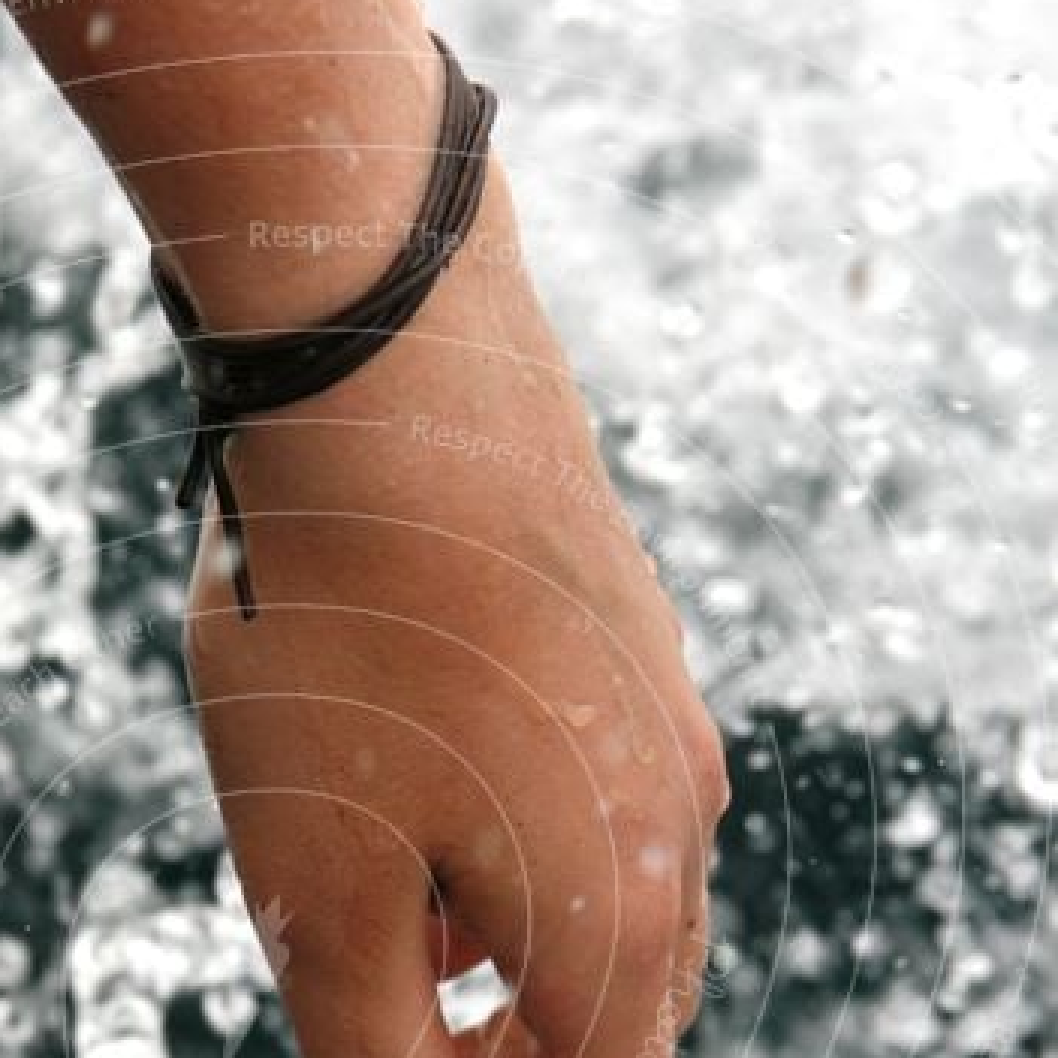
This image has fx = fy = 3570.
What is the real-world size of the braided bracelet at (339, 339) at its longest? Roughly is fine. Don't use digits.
Seven centimetres.
